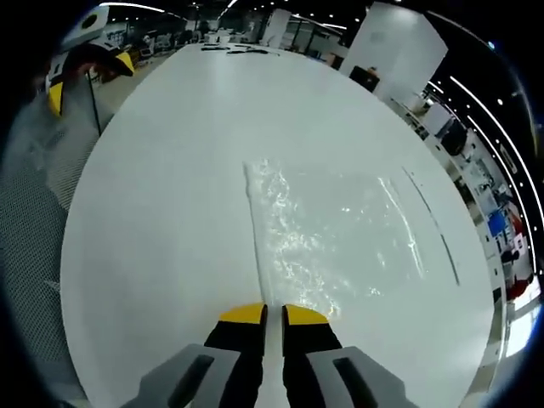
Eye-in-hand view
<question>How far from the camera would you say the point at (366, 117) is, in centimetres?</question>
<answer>Approximately 41.7 centimetres.</answer>
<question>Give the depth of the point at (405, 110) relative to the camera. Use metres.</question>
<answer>About 1.667 metres from the camera.</answer>
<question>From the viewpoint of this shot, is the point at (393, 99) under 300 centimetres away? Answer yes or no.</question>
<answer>Yes</answer>
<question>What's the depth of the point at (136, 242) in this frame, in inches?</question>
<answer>I'd estimate 4.6 inches.</answer>
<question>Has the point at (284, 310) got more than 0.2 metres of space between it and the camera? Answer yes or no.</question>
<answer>No</answer>
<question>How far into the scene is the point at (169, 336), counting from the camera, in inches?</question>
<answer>I'd estimate 3.6 inches.</answer>
